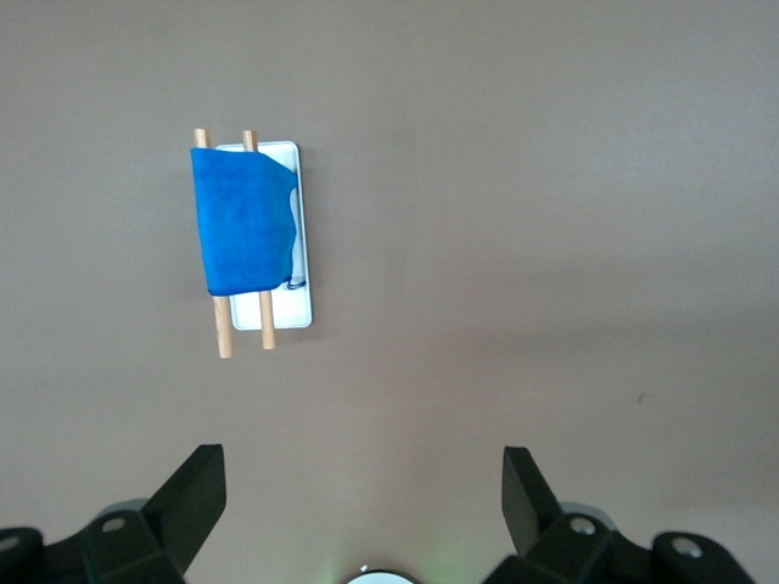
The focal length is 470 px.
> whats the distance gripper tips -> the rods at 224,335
15.4 inches
